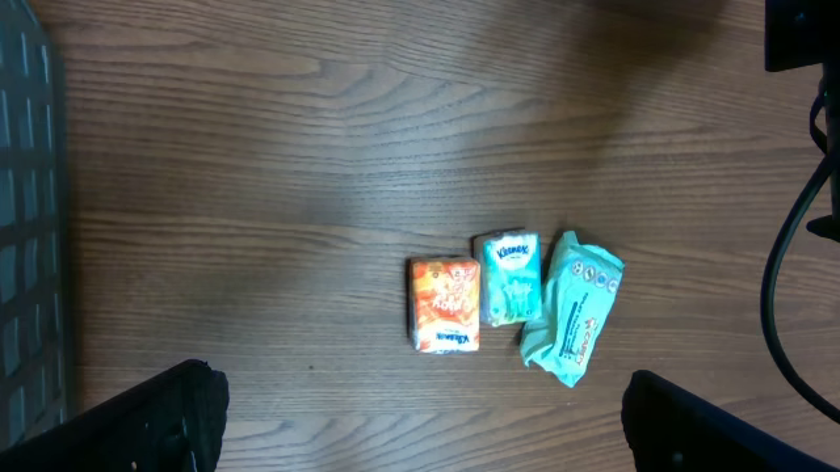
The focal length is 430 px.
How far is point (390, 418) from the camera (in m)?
0.367
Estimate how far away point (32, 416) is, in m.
0.227
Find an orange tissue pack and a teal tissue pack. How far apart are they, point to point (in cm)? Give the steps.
Orange tissue pack: pixel (444, 279), depth ≈ 32.8 cm
Teal tissue pack: pixel (505, 251), depth ≈ 34.0 cm
Gap across the image ≈ 5.4 cm
Depth gap = 34.0 − 32.8 = 1.2 cm
Distance = √(gap across the image² + depth gap²) = √(5.4² + 1.2²) = 5.5 cm
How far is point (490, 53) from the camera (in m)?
0.342
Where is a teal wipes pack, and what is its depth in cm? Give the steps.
Pixel: (587, 270)
Opposite edges: (546, 370), (596, 246)
Size in pixels = √((596 − 546)² + (370 − 246)²) = 134 px
True size ≈ 12.0 cm
Distance from the camera = focal length × true size ÷ size in pixels = 430 × 12.0 ÷ 134 = 38.5 cm
